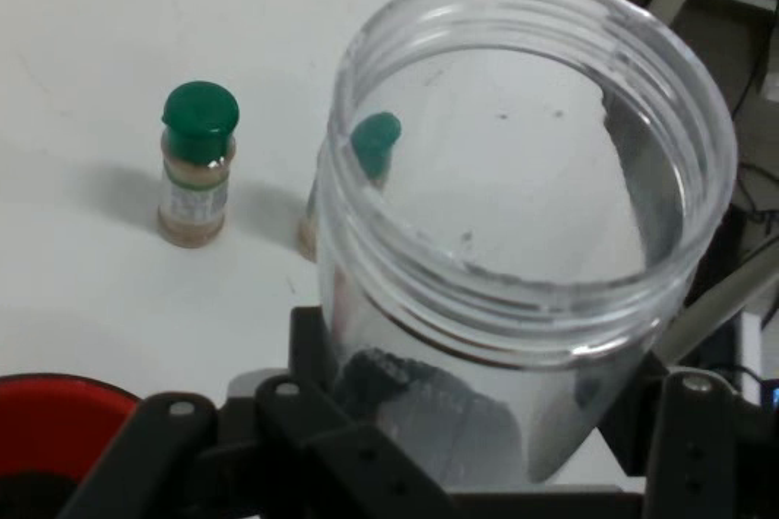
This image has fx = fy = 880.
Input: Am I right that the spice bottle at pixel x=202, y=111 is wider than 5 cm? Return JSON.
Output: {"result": false}
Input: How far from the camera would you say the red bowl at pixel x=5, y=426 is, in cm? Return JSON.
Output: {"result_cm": 38.7}
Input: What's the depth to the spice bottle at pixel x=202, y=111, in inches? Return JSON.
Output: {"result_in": 16.7}
